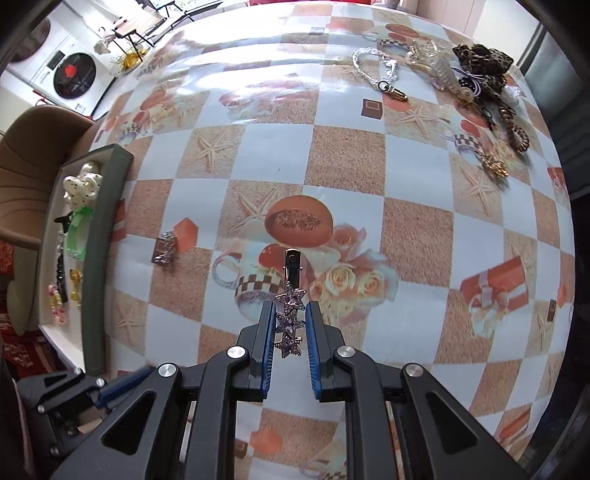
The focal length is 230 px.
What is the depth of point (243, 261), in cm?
17.8
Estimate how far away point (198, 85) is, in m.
0.221
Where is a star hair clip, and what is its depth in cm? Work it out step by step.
Pixel: (287, 322)
Edges: (288, 355), (292, 248)
Span in pixels = √((292 − 288)² + (355 − 248)²) = 107 px
True span ≈ 6.1 cm
Depth = focal length × true span / span in pixels = 230 × 6.1 / 107 = 13.1 cm
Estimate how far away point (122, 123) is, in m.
0.244
